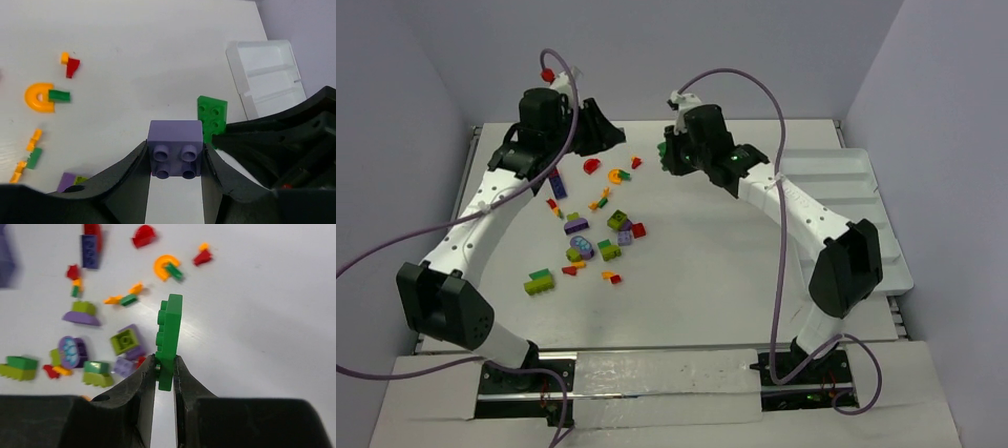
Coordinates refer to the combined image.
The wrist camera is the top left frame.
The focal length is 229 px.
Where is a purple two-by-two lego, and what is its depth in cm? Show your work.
Location: (175, 146)
Edges: (174, 120), (174, 176)
Apparent size = 176 − 120 = 56 px
True size ≈ 3.5 cm
Distance from the camera = focal length × true size / apparent size = 229 × 3.5 / 56 = 14.3 cm
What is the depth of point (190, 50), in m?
0.56
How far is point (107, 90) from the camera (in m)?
0.43
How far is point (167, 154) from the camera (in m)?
0.13
